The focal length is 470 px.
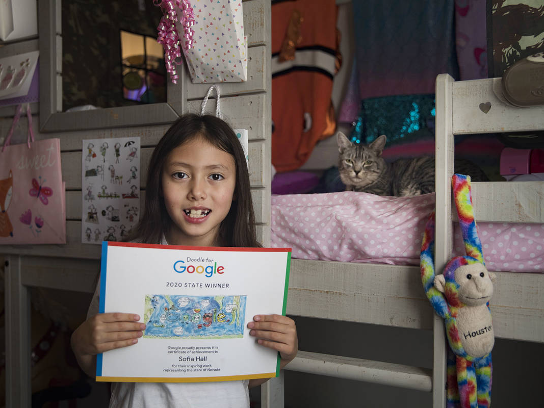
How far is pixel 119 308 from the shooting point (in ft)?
2.77

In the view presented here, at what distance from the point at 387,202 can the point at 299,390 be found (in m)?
1.24

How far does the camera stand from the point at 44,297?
6.69ft

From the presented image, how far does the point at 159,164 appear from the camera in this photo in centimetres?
104

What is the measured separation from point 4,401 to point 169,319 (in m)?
1.57

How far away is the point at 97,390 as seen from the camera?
236cm

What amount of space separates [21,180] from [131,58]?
1164mm

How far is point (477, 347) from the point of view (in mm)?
1037

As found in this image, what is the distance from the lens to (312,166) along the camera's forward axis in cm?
231

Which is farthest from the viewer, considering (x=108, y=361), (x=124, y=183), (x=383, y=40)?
(x=383, y=40)

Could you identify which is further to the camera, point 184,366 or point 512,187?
point 512,187

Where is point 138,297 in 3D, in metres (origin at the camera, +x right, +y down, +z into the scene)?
(-0.24, 0.17, 0.84)

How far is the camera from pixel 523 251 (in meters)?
1.08

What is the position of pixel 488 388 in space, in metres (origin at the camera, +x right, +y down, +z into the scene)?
(0.50, 0.43, 1.09)

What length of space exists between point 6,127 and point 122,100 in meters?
0.82

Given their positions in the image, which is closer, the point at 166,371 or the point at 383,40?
the point at 166,371

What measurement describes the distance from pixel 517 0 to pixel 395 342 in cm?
140

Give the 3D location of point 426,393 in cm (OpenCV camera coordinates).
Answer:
(64, 78, 192)

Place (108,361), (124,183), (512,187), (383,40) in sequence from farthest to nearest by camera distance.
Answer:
(383,40)
(124,183)
(512,187)
(108,361)

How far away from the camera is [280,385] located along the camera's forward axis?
4.49ft

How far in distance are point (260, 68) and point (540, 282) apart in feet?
2.78

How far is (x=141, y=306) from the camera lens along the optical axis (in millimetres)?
845

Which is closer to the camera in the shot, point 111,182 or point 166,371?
point 166,371
